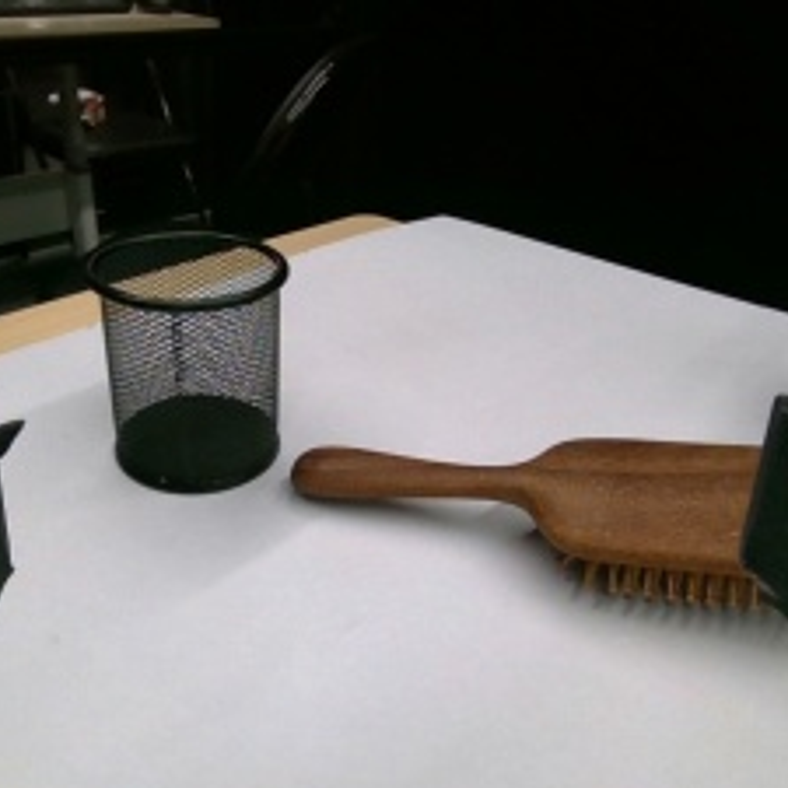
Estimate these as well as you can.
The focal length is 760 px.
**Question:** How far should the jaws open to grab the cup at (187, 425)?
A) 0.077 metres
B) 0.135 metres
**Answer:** A)

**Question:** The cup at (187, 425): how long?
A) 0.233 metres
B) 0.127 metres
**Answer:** B)

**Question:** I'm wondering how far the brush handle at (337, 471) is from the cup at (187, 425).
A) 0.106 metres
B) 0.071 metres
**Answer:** B)

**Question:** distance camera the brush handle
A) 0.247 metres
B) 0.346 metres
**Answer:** B)

